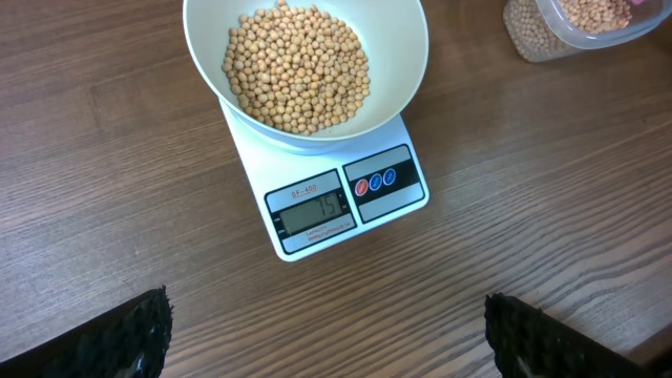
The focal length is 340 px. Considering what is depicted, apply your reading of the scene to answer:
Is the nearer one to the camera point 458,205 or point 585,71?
point 458,205

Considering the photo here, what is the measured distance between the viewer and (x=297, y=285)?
29.8 cm

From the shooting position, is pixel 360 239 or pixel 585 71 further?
pixel 585 71

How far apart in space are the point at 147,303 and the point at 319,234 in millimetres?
213

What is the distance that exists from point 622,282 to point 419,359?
9.83 inches

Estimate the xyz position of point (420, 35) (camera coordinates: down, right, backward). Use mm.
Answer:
(-114, 61, -250)

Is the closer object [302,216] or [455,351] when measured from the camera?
[302,216]

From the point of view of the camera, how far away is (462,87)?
14.49 inches

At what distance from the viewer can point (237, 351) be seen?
280 millimetres

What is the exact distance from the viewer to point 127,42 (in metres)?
0.30

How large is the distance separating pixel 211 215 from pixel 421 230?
0.19m

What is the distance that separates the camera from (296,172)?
11.50 inches

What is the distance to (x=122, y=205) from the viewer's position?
0.917 feet

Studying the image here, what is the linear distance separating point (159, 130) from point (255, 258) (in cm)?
14.0

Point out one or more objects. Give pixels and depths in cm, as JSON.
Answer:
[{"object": "small white scale", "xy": [347, 200], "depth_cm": 30.3}, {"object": "white bowl", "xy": [404, 63], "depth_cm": 26.2}]

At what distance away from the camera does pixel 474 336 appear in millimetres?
324

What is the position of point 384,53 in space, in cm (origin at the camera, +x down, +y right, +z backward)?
(-11.5, 4.0, -28.5)

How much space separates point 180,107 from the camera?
0.30 m
